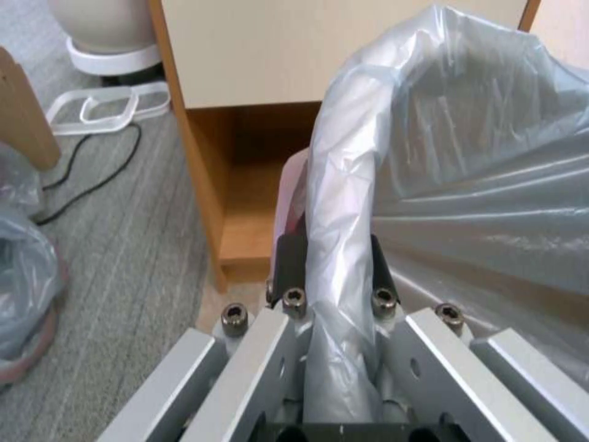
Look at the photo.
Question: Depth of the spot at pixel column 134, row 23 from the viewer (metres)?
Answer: approx. 0.862 m

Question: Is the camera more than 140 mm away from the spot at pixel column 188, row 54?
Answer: yes

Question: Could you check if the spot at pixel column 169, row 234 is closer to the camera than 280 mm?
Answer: no

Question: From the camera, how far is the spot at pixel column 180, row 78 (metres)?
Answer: approx. 0.328 m

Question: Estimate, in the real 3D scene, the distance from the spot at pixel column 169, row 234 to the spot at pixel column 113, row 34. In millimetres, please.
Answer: approx. 547 mm

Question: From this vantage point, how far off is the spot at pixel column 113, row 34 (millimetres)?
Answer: approx. 858 mm

